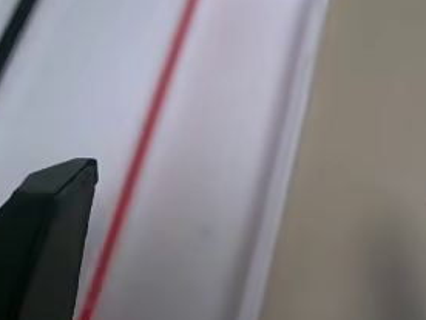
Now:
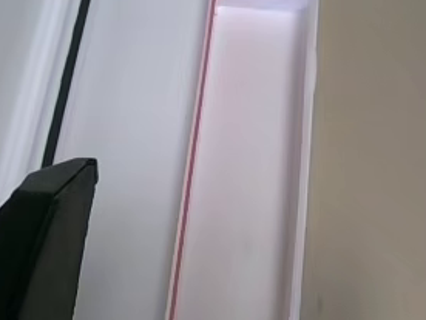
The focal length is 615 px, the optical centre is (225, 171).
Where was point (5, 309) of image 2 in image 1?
on the gripper
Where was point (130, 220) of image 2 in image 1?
out of view
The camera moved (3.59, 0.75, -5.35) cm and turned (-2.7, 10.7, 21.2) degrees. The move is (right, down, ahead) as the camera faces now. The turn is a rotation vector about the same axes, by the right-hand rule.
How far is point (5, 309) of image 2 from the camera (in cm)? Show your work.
Same point in image 1: it moves with the camera, so can't triangulate
Estimated depth ~ 8.1 cm
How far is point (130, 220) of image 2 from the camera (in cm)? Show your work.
Same point in image 1: out of view, so can't triangulate
Estimated depth ~ 19.8 cm
